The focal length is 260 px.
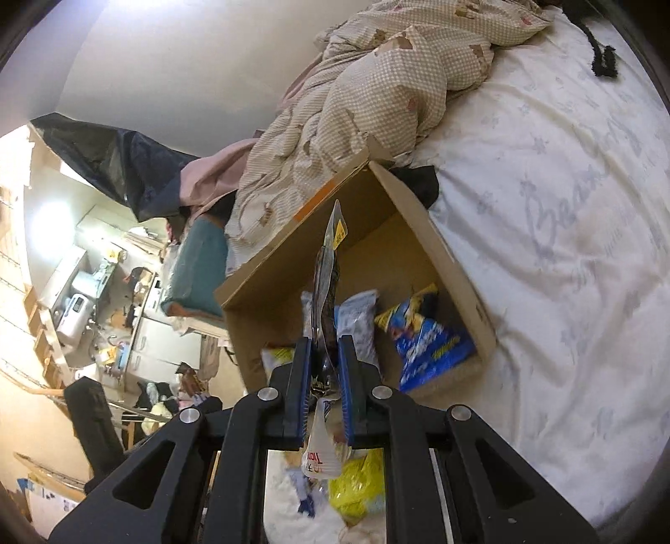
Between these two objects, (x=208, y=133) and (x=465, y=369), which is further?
(x=208, y=133)

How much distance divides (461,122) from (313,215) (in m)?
0.29

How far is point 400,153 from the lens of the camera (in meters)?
0.37

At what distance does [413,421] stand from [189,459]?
6.3 cm

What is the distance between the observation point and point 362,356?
269 millimetres

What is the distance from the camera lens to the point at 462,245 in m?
0.26

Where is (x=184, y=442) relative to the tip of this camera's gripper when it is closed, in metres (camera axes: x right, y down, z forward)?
(-0.040, 0.009, -0.076)

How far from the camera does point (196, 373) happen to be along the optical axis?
7.667 feet

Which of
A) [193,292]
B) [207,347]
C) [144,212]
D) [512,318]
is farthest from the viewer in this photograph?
[207,347]

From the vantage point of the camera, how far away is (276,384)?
3.44 inches

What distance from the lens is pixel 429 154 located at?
341 millimetres

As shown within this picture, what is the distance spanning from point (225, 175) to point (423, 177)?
902mm

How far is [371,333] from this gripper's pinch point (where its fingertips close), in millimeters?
150

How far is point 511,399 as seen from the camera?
0.16m

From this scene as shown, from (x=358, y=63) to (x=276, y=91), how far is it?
1.23 meters

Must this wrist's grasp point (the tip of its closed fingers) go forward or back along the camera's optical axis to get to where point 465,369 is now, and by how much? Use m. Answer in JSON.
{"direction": "forward", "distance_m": 0.021}

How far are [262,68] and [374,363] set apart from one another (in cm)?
161.9

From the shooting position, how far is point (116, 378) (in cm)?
190.7

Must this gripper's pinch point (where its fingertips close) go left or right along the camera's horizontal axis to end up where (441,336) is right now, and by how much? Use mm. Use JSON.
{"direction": "right", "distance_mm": 95}

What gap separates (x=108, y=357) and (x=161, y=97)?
2381 mm

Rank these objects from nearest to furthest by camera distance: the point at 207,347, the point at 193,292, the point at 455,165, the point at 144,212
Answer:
the point at 455,165, the point at 193,292, the point at 144,212, the point at 207,347

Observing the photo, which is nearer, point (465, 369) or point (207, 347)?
point (465, 369)

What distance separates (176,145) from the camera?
1.33 metres

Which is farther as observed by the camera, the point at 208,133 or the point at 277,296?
the point at 208,133

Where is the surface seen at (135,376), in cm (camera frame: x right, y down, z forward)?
(-181.0, 94.0, 184.9)

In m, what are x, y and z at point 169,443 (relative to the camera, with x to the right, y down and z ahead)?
(-0.044, 0.047, 0.053)

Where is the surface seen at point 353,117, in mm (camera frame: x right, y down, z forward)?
(47, -268, 369)
